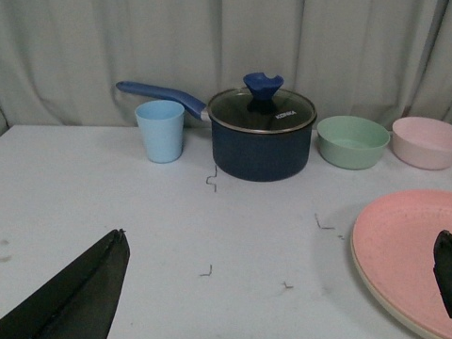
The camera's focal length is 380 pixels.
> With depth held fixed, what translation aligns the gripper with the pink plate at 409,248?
19.3 cm right, 24.8 cm down.
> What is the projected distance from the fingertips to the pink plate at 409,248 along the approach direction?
25.0 cm.
